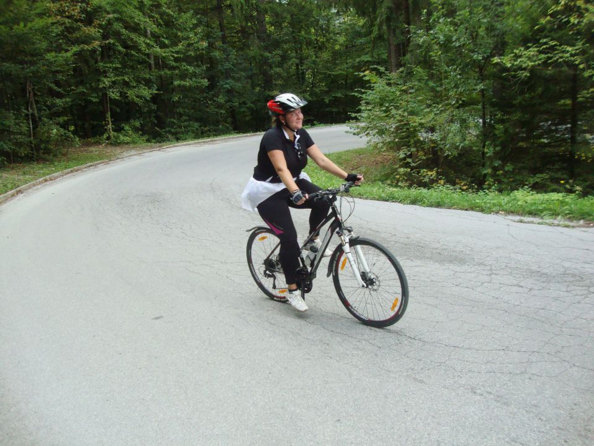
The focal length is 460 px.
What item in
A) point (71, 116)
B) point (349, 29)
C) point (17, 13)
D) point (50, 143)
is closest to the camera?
point (17, 13)

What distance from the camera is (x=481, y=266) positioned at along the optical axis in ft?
17.8

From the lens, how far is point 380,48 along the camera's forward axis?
17438 millimetres

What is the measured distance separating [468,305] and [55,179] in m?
14.6

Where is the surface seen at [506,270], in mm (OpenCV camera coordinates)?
(2358, 533, 5227)

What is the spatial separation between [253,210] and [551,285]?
3.13m

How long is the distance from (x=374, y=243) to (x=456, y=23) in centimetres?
1092

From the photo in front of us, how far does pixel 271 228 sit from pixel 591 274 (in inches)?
134

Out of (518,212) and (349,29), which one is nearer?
(518,212)

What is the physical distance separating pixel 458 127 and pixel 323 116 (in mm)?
25335

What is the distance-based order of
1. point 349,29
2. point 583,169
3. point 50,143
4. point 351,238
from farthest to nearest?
point 349,29 > point 50,143 > point 583,169 > point 351,238

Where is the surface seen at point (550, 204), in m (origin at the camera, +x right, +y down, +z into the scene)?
(4.09, -0.30, 7.50)

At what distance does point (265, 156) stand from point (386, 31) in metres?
13.8

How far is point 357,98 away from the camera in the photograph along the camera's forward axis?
122 ft

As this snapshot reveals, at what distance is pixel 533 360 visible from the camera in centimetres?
345

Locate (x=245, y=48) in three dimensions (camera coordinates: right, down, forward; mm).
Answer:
(-3944, -13295, 35438)

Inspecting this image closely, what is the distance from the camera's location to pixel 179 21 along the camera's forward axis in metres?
26.8

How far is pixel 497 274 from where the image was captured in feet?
16.8

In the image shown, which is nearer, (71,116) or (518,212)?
(518,212)

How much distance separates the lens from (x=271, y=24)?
34.8m

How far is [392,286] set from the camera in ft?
13.1

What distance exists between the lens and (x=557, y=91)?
11.8 metres

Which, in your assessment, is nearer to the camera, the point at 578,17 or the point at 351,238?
the point at 351,238
